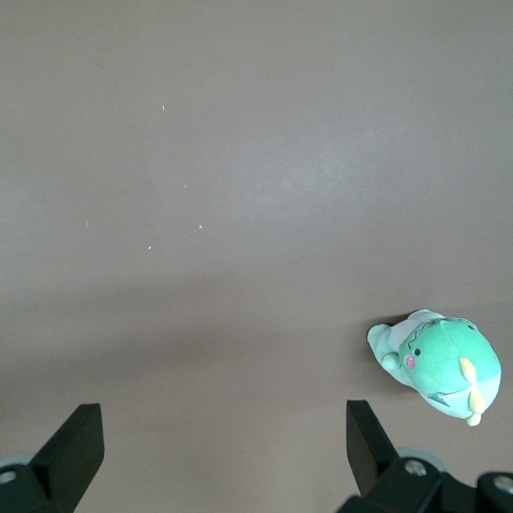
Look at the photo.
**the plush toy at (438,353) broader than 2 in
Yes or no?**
Yes.

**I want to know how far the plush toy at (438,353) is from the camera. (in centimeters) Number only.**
45.1

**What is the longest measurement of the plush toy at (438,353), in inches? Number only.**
5.7

